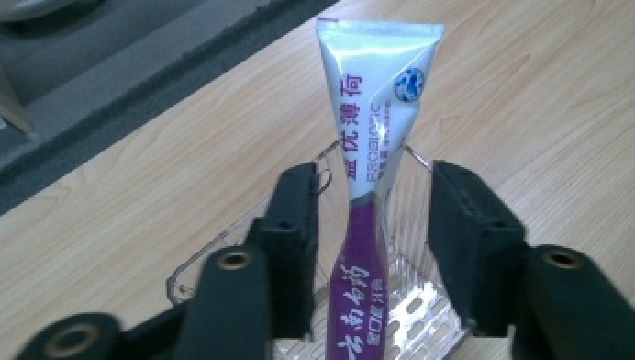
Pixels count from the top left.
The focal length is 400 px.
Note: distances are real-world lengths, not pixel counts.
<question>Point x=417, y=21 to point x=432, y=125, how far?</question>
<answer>0.129 m</answer>
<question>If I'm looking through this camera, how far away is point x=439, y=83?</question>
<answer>0.335 m</answer>
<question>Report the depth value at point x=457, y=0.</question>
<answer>0.386 m</answer>
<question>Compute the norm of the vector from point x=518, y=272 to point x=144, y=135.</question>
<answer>0.344 m</answer>
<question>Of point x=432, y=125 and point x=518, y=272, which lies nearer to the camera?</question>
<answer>point x=518, y=272</answer>
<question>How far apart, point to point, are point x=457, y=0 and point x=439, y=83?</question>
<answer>0.114 m</answer>
